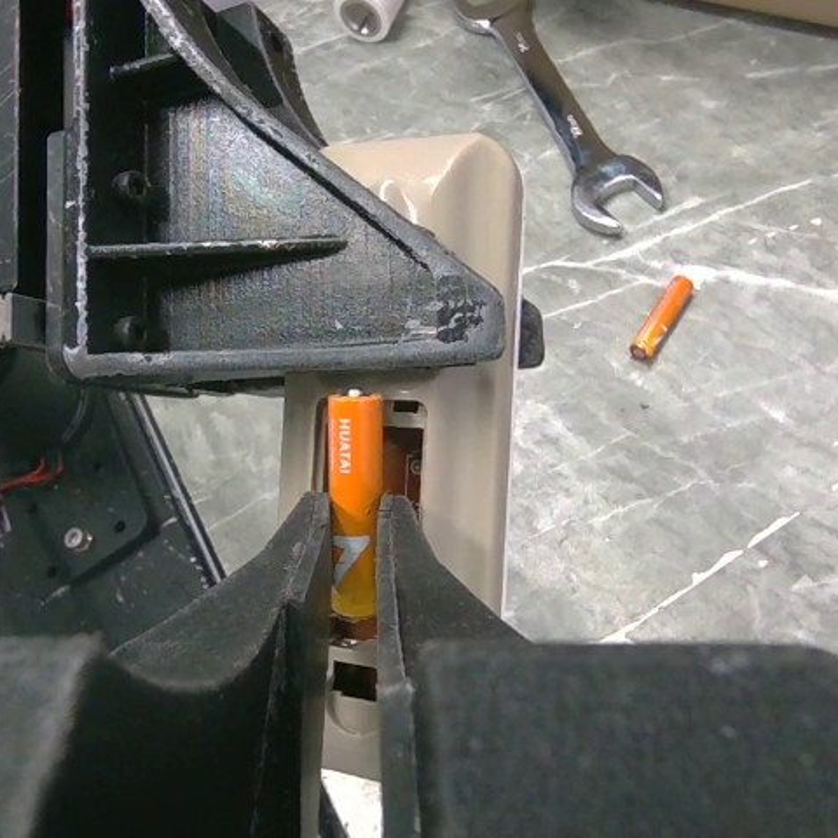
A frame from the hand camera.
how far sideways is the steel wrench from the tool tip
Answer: Right: 120 millimetres
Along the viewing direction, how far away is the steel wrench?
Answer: 389 millimetres
